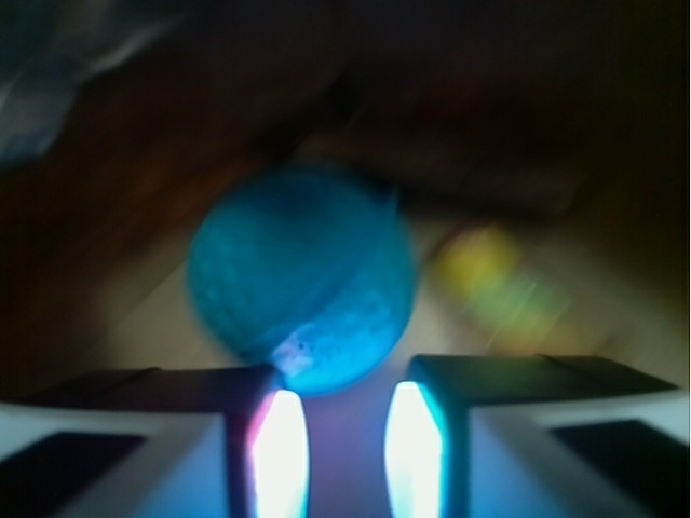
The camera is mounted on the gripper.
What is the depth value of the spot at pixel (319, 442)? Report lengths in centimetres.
Somewhere near 7.5 cm.
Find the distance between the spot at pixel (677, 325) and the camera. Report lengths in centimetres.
I'd say 7.4 cm.
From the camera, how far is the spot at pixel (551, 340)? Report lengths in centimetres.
7.5 cm or so.
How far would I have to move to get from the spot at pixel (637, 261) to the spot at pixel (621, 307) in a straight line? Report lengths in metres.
I get 0.012 m.
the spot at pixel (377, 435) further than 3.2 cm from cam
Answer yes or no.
Yes.
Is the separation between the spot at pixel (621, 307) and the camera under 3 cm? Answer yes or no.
No.
